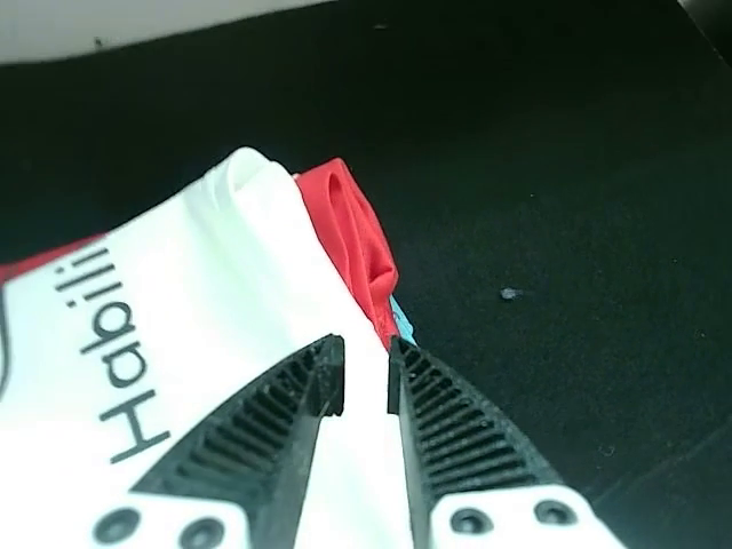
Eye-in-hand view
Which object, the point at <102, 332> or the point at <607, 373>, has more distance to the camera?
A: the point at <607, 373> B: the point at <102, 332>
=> A
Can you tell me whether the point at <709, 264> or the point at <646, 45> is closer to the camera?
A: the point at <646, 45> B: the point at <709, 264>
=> B
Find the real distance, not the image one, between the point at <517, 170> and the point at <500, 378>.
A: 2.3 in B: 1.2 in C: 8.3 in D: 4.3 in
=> D
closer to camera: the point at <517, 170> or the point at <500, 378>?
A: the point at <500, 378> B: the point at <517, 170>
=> A
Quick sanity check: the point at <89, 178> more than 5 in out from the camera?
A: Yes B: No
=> A
